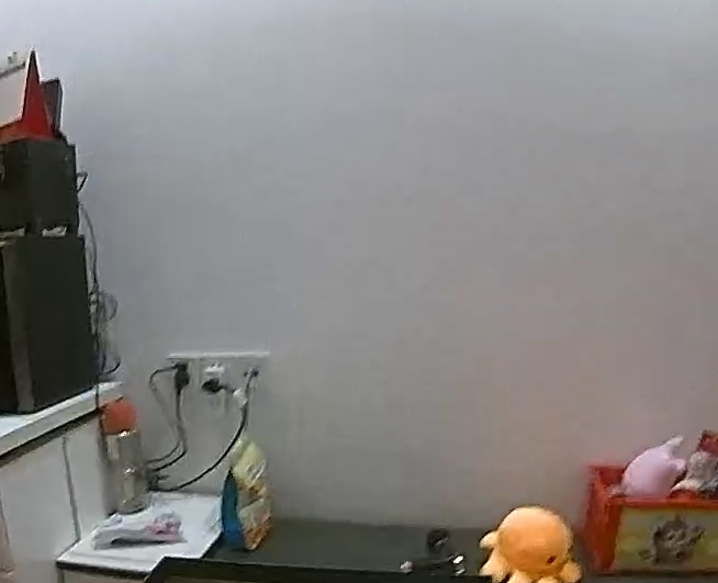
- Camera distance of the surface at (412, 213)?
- approx. 142.8 centimeters
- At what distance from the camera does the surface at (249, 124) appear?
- approx. 146.9 centimeters
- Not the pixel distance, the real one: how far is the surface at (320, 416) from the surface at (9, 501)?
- approx. 68.9 centimeters
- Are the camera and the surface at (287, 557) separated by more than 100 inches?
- no
